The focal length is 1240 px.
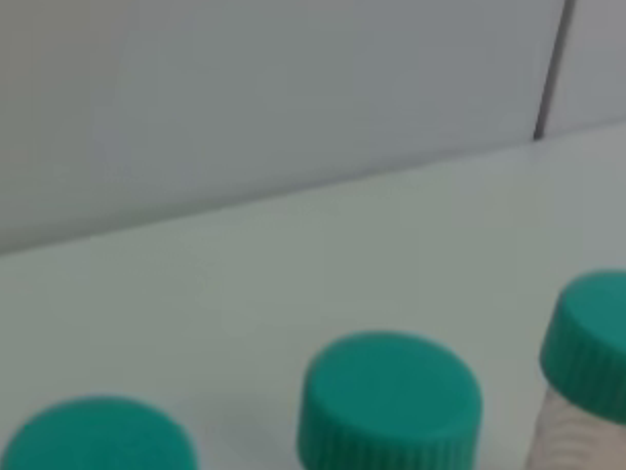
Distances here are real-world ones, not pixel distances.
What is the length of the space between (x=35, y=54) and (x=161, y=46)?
0.033 metres

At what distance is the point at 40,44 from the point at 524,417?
14.1 centimetres

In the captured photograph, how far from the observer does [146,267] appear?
0.317 m

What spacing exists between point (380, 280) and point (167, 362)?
2.72 inches

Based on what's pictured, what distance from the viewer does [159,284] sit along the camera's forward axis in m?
0.311

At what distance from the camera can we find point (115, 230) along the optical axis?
331 millimetres

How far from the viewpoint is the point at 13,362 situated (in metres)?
0.278

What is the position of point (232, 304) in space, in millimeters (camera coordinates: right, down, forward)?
(-20, 17, 308)

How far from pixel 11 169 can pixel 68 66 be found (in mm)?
30

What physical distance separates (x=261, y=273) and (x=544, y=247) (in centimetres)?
8.4

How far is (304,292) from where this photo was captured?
0.318 m

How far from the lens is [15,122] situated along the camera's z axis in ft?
0.982

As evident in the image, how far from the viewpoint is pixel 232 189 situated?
1.145 ft

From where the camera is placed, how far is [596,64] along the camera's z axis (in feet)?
1.286

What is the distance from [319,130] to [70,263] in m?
0.083

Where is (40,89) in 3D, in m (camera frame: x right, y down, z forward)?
(-0.066, -0.035, 0.298)

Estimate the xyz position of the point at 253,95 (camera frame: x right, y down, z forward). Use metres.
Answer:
(-0.016, -0.037, 0.334)

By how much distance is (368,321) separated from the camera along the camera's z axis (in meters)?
0.311
